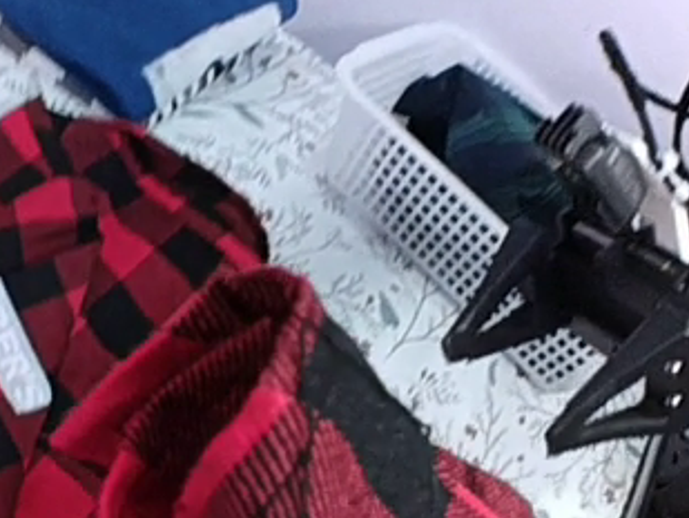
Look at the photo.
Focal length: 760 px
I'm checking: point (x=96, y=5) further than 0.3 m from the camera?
yep
